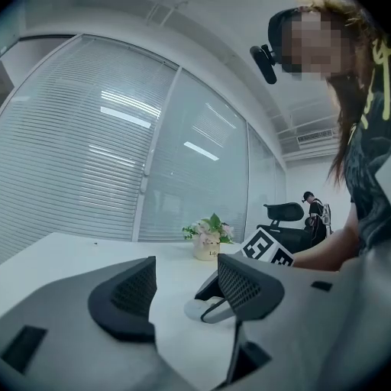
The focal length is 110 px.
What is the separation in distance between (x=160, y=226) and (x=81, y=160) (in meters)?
0.55

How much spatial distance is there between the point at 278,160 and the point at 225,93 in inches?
72.78

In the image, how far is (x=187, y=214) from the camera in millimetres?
752

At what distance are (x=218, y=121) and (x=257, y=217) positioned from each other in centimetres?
119.5

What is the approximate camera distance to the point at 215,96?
1.04m

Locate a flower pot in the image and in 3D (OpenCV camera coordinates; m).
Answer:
[207,238], at (0.048, 0.169, 0.435)

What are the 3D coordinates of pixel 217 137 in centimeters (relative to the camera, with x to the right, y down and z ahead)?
(20.3, -52.2, 98.1)

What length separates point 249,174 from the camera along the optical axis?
1.28 meters

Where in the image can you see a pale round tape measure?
[196, 309]

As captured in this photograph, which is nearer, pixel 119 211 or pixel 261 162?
pixel 119 211

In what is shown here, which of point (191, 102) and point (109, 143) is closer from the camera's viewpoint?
point (109, 143)

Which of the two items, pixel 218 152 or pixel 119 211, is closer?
pixel 119 211

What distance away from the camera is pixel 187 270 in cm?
34.8

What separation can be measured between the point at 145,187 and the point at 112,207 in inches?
7.92

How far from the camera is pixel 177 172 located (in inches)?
28.39

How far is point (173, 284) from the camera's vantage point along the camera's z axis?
0.818ft

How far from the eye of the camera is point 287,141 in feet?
8.44

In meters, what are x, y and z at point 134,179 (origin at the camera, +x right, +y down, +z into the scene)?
(-0.326, -0.085, 0.560)

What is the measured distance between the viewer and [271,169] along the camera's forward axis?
1.87 m
